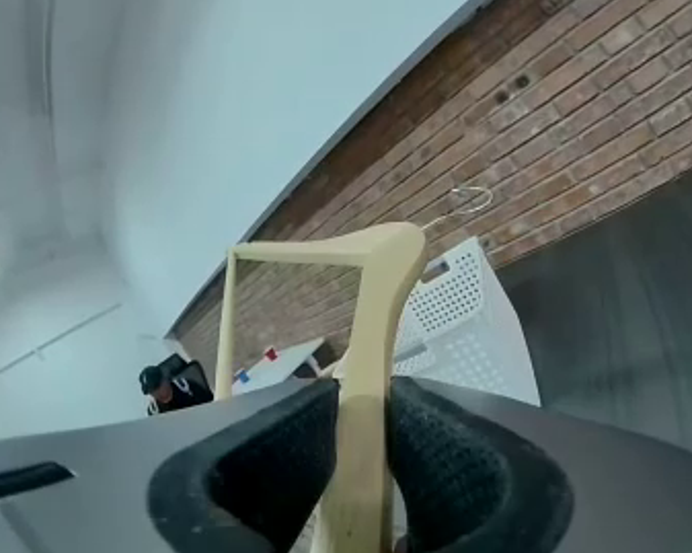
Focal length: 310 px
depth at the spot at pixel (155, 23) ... 117.5 centimetres.
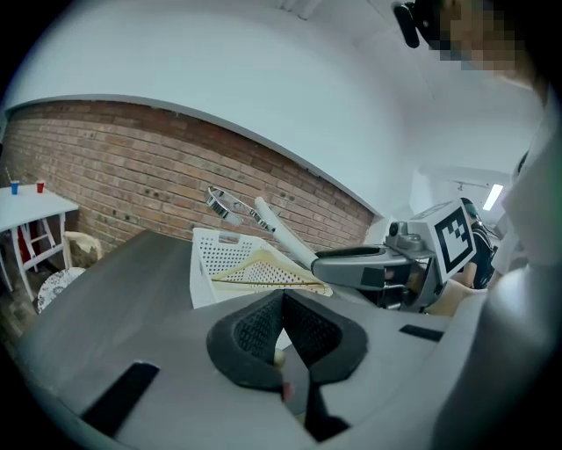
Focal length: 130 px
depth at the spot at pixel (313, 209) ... 99.5 centimetres.
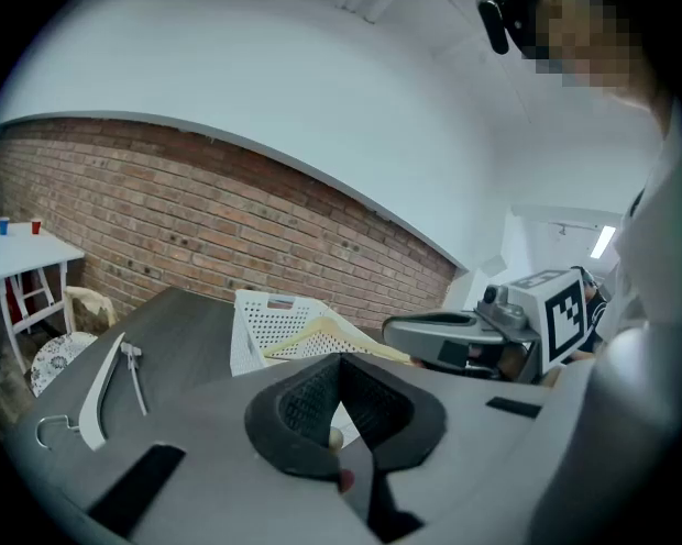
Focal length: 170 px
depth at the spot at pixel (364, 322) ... 104.2 centimetres.
